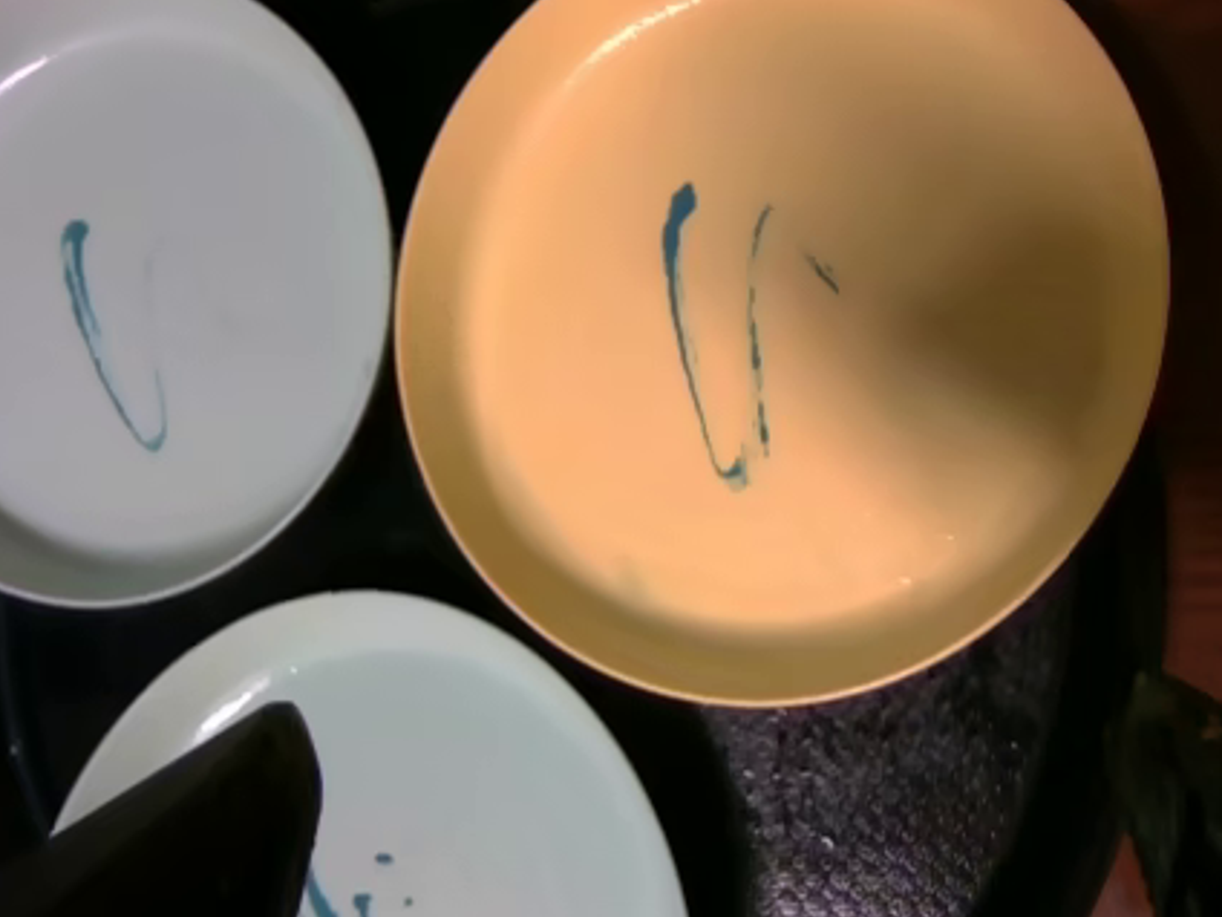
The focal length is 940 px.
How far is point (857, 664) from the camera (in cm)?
20.3
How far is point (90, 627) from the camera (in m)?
0.290
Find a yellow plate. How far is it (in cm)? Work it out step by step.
Position in the image: (773, 284)
Edge pixels: (402, 307), (1165, 307)
Apparent span = 1165 - 402 = 763 px
True span ≈ 17.9 cm
Depth = focal length × true span / apparent span = 940 × 17.9 / 763 = 22.1 cm
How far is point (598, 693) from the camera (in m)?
0.242
